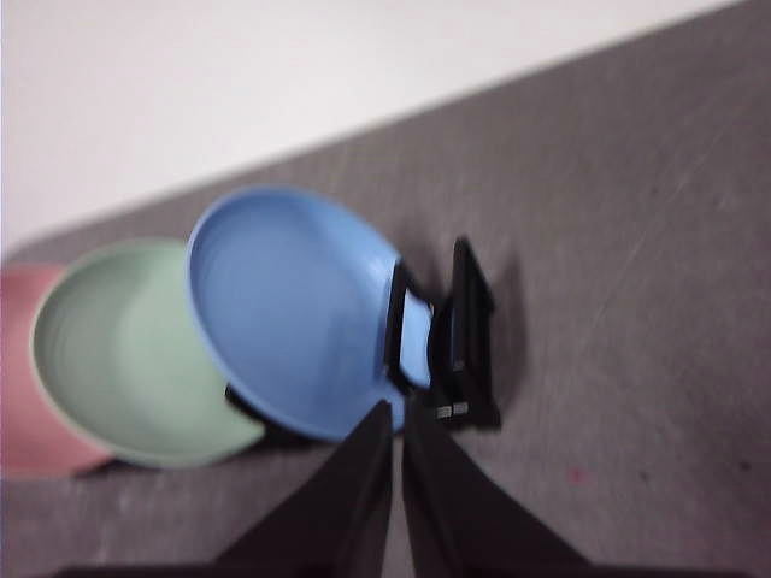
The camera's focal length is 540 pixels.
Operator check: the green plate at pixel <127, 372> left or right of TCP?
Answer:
left
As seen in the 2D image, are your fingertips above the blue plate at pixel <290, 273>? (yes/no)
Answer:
no
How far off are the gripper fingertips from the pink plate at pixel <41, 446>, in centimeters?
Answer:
around 44.9 centimeters
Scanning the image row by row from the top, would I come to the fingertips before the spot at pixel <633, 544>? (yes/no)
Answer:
yes
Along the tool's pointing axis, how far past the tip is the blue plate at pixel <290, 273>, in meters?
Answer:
around 0.277 meters
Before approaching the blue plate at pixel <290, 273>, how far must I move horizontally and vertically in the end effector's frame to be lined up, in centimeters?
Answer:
7.8 centimeters to the left; 6.5 centimeters down
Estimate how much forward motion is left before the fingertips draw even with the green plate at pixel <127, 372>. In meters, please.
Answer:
around 0.265 meters
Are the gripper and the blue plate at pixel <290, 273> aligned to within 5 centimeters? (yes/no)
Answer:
no
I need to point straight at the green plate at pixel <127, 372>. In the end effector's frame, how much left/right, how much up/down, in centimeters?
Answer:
20.7 centimeters to the left; 14.2 centimeters down
